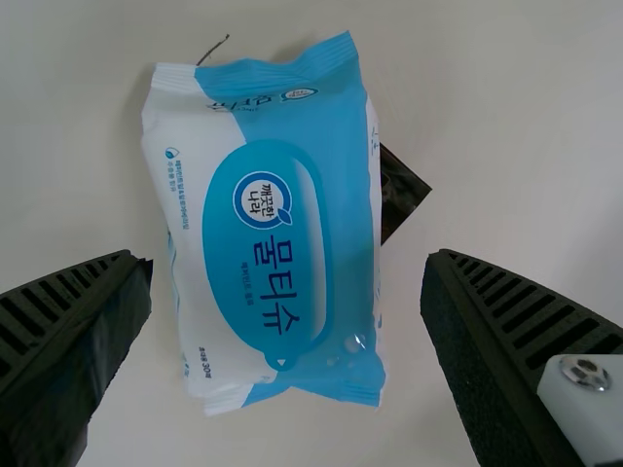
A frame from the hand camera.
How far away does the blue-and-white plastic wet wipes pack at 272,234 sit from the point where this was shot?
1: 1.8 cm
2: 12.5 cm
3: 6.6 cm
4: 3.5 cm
2
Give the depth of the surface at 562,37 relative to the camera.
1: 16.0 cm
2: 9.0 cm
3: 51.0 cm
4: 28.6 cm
1
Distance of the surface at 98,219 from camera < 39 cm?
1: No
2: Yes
2
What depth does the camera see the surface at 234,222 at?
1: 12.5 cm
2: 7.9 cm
1
